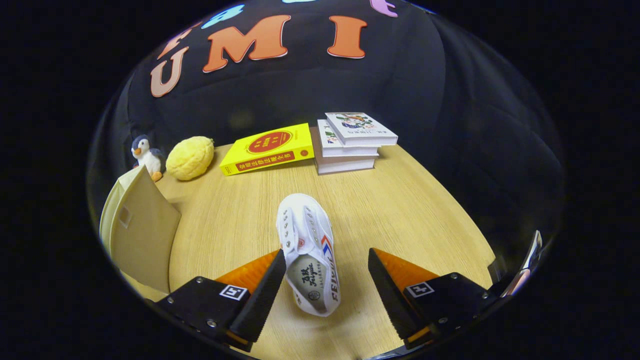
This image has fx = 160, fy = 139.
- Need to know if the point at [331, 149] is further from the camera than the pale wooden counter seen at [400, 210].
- yes
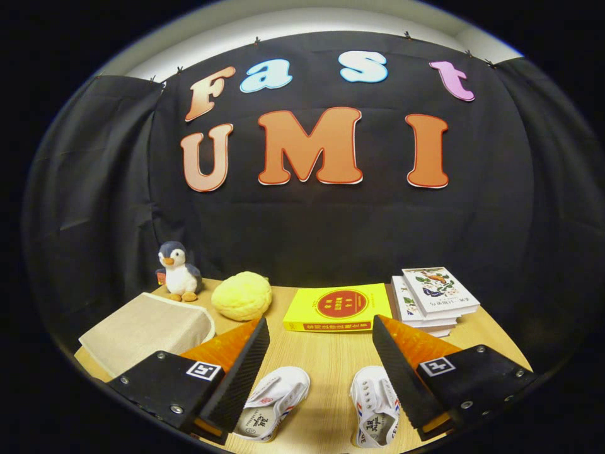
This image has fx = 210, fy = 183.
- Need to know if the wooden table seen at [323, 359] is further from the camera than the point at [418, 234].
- no
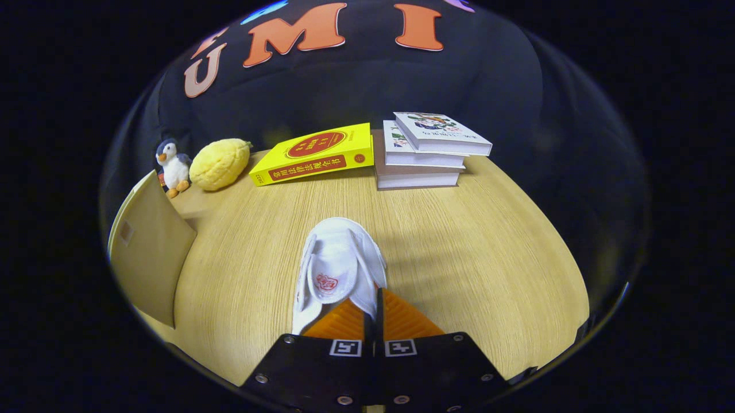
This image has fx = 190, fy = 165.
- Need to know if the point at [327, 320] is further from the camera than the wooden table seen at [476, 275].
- no
